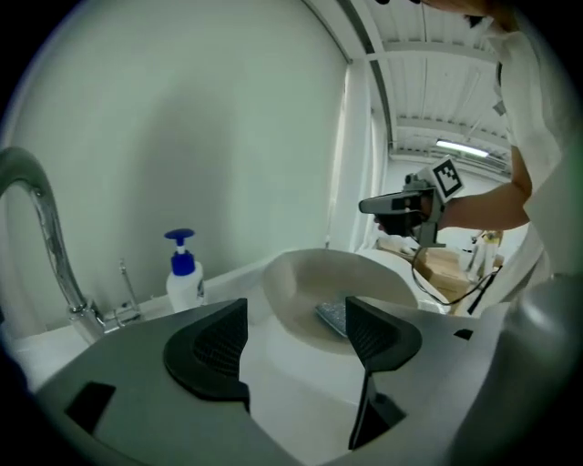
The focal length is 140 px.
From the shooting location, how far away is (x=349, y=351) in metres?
0.118

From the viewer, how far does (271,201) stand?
0.527 metres

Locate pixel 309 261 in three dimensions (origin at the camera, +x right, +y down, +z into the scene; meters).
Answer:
(0.043, 0.084, 0.387)

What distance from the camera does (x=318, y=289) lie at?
0.348 m

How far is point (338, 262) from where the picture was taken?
386 mm

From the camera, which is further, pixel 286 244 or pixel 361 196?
pixel 361 196

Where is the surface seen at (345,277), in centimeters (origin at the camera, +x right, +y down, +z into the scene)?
(14.5, 12.6, 36.5)

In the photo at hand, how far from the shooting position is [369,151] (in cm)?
105.4

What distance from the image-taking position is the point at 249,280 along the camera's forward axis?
0.317m

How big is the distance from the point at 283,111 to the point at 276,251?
60.1cm

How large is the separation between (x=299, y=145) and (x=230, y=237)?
501 millimetres

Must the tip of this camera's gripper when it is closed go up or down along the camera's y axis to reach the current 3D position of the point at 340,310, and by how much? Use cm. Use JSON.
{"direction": "down", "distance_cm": 12.7}

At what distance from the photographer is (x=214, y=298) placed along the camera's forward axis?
9.66 inches

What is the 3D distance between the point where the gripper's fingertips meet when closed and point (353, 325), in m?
0.048

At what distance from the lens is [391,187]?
321.1 centimetres

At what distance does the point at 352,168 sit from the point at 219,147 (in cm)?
105.6

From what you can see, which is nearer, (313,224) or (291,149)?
(291,149)

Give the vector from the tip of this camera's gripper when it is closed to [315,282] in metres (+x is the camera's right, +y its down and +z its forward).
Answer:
(0.051, 0.085, 0.254)

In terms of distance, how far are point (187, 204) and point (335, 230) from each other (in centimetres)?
112.1

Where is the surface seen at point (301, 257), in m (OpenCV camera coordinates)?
(0.019, 0.070, 0.383)

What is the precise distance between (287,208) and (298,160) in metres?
0.234

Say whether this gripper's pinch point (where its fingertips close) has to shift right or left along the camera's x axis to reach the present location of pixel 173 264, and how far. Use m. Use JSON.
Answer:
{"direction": "left", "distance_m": 0.161}

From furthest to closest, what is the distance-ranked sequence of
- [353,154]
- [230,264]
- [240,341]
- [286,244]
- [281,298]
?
[353,154] > [286,244] > [230,264] > [281,298] > [240,341]

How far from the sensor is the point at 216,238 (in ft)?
1.237

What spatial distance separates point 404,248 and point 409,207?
6.489 ft

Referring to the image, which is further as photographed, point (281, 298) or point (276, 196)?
point (276, 196)

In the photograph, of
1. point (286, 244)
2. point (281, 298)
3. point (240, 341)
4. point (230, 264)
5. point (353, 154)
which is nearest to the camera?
point (240, 341)
